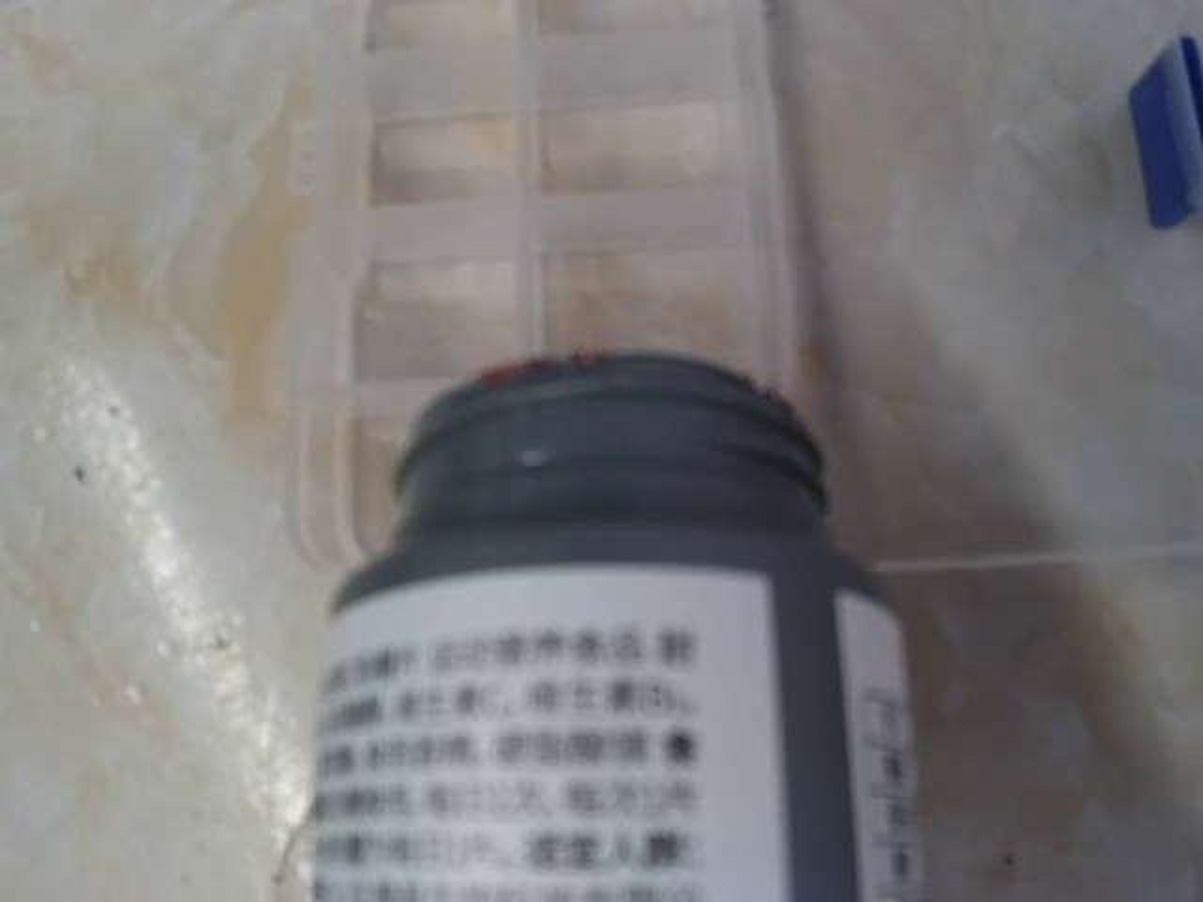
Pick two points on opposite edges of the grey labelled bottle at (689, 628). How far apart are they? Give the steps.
True size ≈ 4.4 cm
Edge pixels: (333, 628), (897, 628)
Size in the image = 897 - 333 = 564 px
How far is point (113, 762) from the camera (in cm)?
14.3
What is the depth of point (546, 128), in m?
0.151
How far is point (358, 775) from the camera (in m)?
0.065
